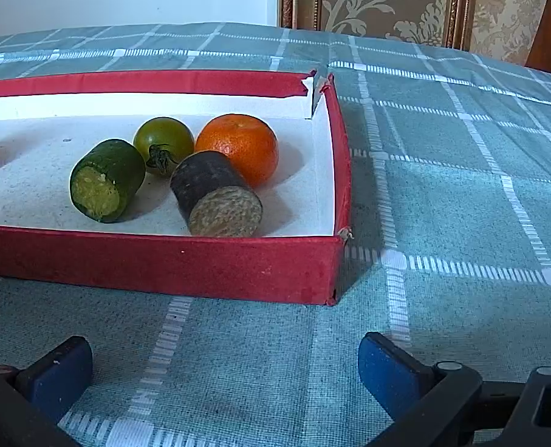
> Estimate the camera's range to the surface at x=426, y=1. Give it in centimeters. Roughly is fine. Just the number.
82
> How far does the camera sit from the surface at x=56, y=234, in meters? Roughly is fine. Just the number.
0.16
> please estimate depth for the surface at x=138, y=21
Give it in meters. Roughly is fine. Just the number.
0.83
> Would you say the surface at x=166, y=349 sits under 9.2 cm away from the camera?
no
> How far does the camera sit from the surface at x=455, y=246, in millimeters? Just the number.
221
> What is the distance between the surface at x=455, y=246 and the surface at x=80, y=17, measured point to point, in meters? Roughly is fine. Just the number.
0.87
